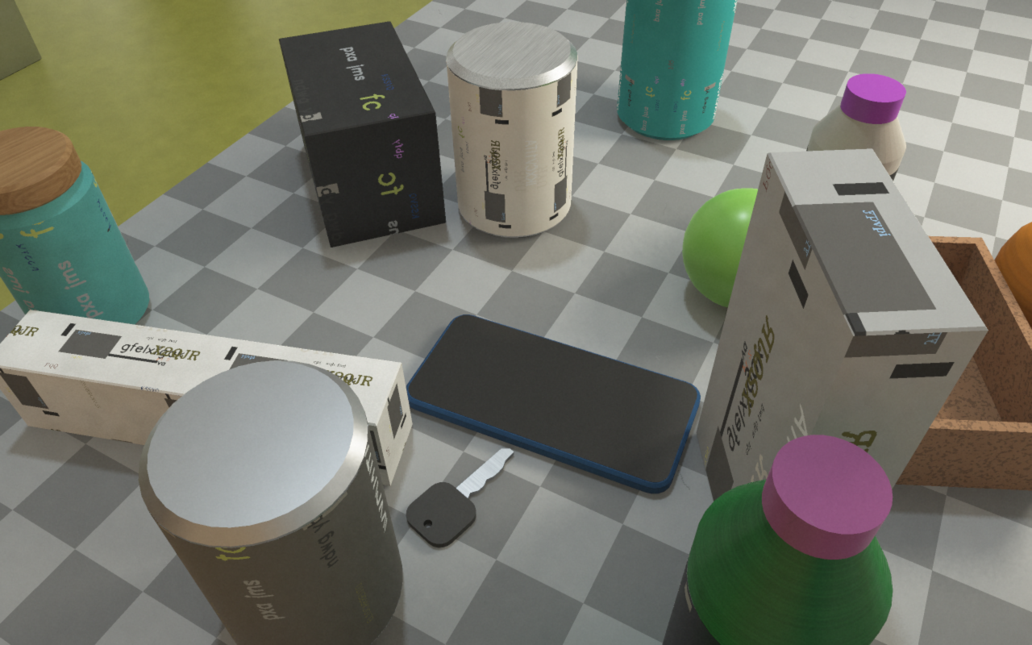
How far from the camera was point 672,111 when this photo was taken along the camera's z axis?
549mm

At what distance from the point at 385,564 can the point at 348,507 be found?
5.7 cm

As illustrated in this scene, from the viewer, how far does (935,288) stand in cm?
22.5

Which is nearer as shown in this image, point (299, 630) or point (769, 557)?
point (769, 557)

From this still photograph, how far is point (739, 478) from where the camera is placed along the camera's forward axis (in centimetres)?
32.2

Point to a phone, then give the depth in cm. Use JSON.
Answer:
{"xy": [558, 401], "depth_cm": 39.6}

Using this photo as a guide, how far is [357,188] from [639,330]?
186 mm

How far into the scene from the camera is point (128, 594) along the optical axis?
33.7 cm

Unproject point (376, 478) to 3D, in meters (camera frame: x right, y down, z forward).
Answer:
(-0.049, 0.055, 0.278)

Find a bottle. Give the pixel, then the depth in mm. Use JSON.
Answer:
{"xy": [791, 555], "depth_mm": 210}

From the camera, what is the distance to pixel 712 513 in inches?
9.56

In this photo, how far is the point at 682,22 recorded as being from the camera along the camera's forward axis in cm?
50.3

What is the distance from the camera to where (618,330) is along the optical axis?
17.39 inches

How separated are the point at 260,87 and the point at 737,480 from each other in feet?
6.84

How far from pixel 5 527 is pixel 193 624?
10.9 centimetres

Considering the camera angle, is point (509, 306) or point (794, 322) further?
point (509, 306)

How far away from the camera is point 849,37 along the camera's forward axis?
2.229 ft

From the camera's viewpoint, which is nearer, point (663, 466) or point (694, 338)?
point (663, 466)

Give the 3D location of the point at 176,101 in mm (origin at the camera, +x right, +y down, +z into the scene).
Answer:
(-894, -581, 2082)
